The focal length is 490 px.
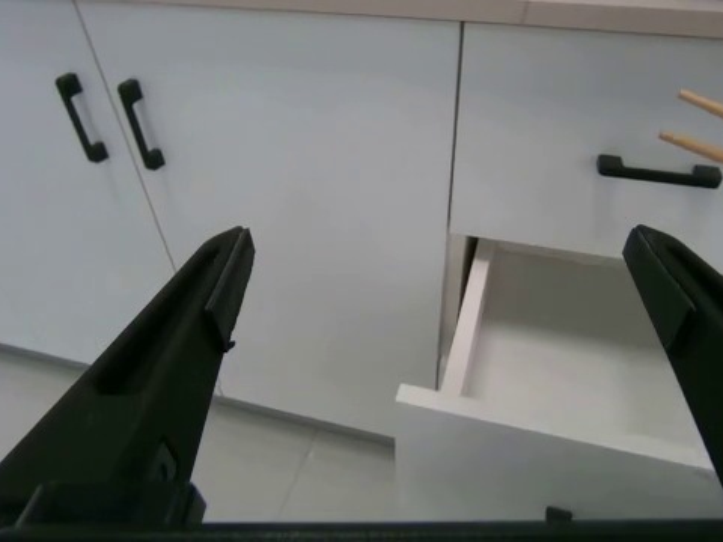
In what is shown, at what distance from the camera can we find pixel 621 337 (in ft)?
2.046

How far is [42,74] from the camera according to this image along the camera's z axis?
585mm

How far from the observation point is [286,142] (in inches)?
20.91

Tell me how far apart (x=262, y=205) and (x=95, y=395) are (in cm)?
52.6

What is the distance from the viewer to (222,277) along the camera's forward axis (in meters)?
0.113

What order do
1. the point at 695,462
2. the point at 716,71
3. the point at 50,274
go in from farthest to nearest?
the point at 50,274 > the point at 716,71 > the point at 695,462

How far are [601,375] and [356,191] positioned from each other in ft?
1.221

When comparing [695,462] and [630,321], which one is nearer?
[695,462]

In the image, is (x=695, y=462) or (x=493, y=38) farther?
(x=493, y=38)

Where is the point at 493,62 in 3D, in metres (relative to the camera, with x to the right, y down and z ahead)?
(0.113, -0.178, 0.416)

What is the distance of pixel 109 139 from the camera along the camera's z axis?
2.001 ft

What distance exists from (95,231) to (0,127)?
0.159m

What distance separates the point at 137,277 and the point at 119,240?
2.60 inches

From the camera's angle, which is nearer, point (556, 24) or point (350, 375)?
point (556, 24)

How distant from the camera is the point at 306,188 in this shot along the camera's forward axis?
56.0 centimetres

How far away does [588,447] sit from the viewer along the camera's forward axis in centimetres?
33.8

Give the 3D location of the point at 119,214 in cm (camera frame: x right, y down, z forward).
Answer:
(-31.7, -7.4, 68.3)

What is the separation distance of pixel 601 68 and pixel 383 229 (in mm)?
268

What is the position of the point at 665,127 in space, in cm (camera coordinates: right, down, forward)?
(25.9, -12.3, 40.2)

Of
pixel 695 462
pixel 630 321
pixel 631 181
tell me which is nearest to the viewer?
pixel 695 462

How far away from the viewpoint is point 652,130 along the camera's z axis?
16.03 inches

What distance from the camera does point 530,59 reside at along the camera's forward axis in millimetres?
405

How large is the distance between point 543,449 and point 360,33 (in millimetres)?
375
